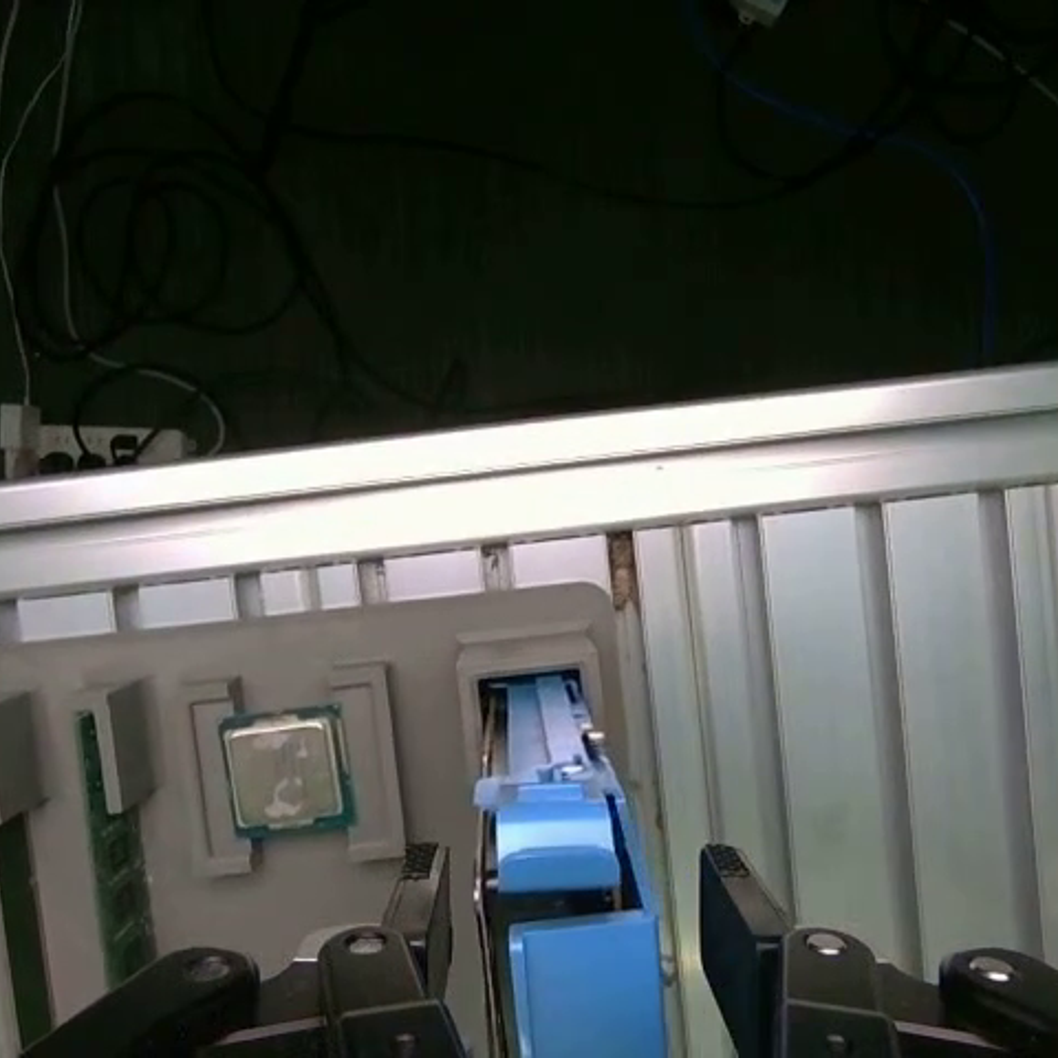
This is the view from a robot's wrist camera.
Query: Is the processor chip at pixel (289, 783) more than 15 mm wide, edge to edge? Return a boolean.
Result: true
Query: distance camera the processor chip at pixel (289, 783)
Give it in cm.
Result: 25.9 cm
